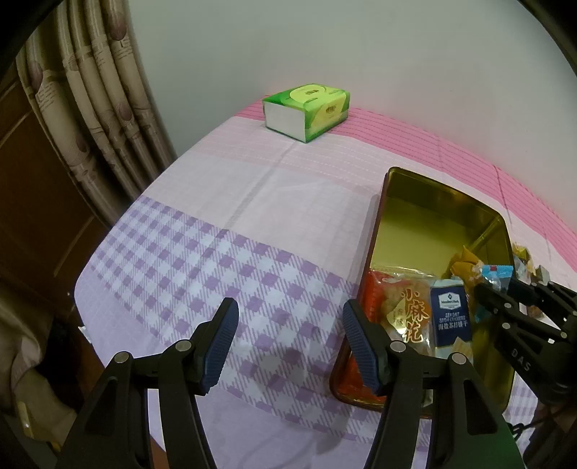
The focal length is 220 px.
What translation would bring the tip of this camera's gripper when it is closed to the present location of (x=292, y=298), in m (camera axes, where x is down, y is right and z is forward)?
(0.013, 0.003, 0.062)

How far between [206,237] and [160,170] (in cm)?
83.2

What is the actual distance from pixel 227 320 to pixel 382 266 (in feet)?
0.535

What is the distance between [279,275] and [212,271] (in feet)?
0.222

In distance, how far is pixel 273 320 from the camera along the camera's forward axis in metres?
0.181

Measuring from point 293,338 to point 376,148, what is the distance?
313 mm

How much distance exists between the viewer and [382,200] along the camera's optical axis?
0.193 metres

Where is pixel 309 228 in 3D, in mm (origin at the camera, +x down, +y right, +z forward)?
(-17, 21, 235)

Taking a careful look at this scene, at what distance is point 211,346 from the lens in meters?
0.075

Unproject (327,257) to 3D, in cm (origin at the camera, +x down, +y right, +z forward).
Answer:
(1.3, 3.8, 21.5)

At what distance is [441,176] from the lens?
0.287 meters

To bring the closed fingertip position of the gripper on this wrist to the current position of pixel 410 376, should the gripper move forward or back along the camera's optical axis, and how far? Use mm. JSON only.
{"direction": "back", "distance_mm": 75}

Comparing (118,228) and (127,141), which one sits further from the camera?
(127,141)

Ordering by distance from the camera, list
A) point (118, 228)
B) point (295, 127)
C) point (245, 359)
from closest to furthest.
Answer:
point (245, 359) < point (118, 228) < point (295, 127)

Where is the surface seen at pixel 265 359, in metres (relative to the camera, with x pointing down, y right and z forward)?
(0.094, -0.019, 0.164)

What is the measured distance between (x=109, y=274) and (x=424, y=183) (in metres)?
0.402

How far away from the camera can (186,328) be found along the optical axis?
0.181 m

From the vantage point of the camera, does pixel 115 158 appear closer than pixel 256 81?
No

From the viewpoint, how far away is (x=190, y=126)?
0.678 m

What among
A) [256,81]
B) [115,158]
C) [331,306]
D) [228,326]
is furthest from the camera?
[115,158]

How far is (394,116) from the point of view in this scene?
1.254ft

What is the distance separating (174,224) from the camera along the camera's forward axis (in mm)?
248

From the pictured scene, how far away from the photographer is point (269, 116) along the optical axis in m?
0.334

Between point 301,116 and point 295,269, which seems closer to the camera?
point 295,269

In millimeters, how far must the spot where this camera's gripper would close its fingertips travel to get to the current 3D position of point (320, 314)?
66

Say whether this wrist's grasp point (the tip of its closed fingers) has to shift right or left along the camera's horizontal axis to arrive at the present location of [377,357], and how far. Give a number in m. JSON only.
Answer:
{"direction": "right", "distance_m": 0.032}

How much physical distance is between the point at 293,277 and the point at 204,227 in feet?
0.391
